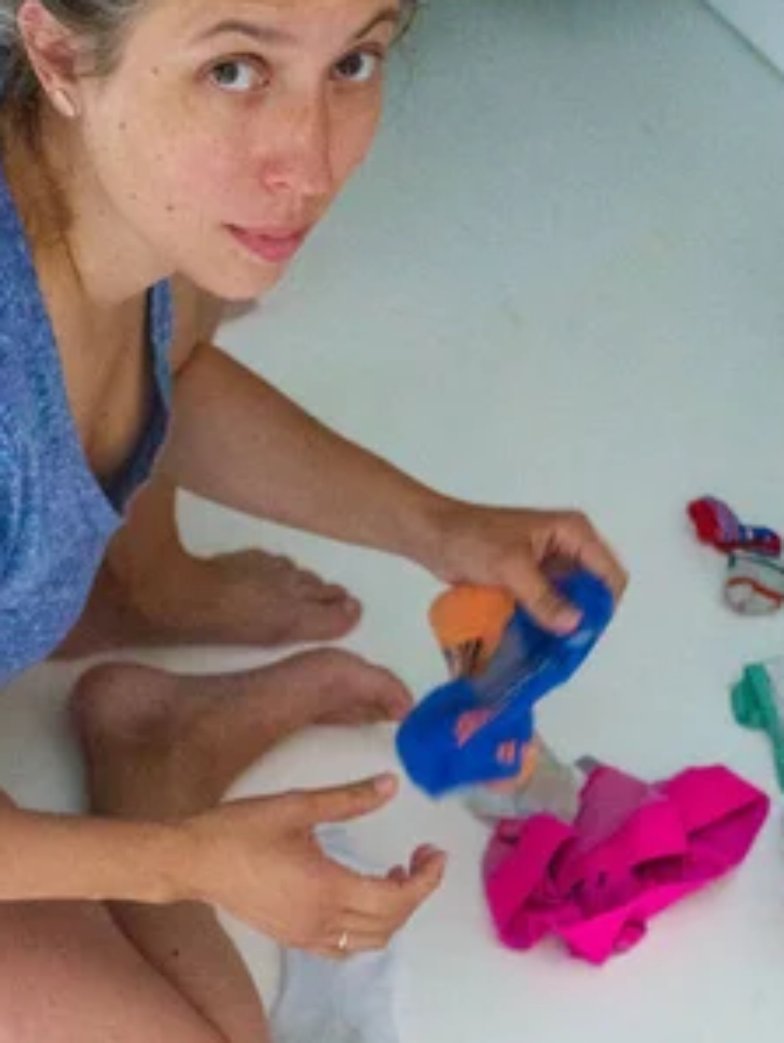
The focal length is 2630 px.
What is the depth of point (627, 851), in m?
1.74
